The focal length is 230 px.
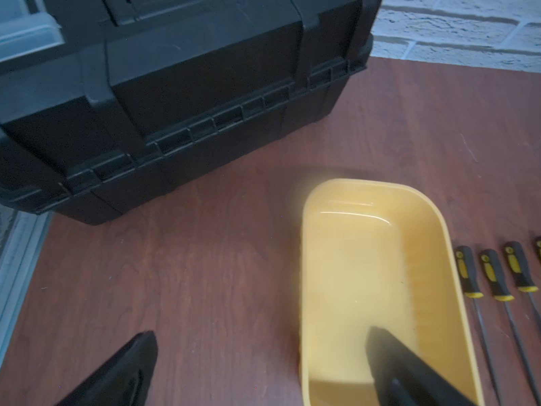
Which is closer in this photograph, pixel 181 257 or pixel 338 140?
pixel 181 257

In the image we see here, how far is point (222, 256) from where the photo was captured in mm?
295

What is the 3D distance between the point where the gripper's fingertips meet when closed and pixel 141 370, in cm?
4.7

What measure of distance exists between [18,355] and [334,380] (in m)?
0.360

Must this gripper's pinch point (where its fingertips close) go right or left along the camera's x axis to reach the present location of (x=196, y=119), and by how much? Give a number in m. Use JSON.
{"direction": "left", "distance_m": 0.072}

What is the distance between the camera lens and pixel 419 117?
1.344 feet

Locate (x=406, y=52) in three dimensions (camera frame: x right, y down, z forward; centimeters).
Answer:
(28.3, -29.3, 48.7)

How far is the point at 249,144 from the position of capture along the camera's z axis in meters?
0.325

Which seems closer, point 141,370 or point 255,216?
point 141,370

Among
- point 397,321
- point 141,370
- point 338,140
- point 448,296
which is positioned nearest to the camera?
point 141,370

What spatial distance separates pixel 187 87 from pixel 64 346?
0.304 m

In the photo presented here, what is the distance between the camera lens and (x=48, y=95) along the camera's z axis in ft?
0.493

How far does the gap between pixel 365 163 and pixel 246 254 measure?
0.746ft

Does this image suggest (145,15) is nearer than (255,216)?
Yes

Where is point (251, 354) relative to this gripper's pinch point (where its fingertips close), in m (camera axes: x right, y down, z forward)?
(-0.020, 0.112, 0.165)

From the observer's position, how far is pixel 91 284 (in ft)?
0.896

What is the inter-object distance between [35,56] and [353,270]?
0.354 meters

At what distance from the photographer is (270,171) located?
34.2cm

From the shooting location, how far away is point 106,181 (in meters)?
0.218

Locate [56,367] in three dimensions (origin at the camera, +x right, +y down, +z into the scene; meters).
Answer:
(-0.243, 0.174, 0.245)

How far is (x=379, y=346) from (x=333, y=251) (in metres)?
0.223

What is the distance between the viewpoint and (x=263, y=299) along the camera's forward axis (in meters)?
0.279

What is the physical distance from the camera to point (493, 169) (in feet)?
1.253

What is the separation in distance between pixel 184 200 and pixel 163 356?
7.06 inches

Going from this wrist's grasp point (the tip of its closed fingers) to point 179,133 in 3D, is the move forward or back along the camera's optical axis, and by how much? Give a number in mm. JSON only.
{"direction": "forward", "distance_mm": 131}

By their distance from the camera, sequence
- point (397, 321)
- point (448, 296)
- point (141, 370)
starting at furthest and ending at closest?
point (397, 321)
point (448, 296)
point (141, 370)

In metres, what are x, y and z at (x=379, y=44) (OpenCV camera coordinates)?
(0.221, -0.303, 0.475)
